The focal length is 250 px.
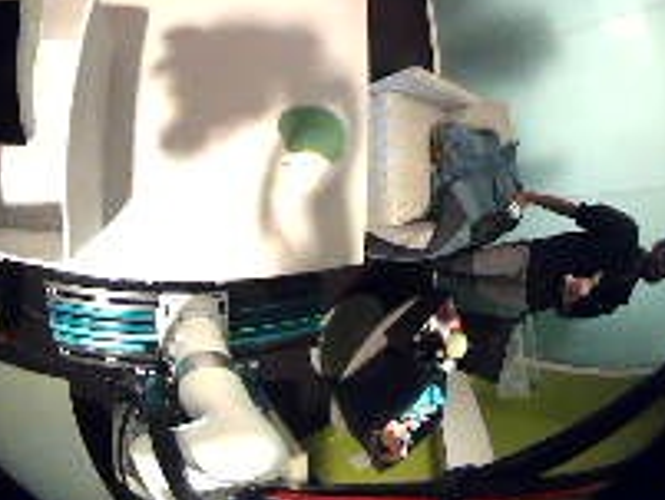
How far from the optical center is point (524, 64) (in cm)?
128.3

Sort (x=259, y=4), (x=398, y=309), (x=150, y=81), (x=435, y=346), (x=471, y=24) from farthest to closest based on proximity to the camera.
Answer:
1. (x=471, y=24)
2. (x=398, y=309)
3. (x=435, y=346)
4. (x=259, y=4)
5. (x=150, y=81)

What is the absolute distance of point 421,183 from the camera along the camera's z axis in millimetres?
1218

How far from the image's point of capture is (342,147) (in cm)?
44.1

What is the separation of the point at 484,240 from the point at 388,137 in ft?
2.520

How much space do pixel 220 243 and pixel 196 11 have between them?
444 millimetres

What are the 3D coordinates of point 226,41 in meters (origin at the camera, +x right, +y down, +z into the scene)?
(-0.201, -0.366, 0.314)

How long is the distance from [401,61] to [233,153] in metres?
1.925

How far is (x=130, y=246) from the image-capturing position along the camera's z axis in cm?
34.5

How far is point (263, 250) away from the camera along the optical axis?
48.2 centimetres

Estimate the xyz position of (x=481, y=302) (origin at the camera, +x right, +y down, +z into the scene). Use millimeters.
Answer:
(1171, 513, 1939)

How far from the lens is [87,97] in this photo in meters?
0.175

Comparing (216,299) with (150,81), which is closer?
(150,81)

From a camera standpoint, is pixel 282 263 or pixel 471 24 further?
pixel 471 24

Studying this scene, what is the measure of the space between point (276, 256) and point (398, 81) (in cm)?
95.8

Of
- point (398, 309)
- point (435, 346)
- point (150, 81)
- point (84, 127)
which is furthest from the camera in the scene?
point (398, 309)

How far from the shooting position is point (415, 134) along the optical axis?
1123 millimetres

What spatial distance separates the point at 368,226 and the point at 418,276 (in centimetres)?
106.8

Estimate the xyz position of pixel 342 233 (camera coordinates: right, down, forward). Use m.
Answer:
(0.023, -0.037, 0.584)

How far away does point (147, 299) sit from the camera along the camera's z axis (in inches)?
16.60

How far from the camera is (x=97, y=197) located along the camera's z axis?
0.272m

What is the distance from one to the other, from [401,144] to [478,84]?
1.422 meters

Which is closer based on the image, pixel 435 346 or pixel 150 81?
pixel 150 81
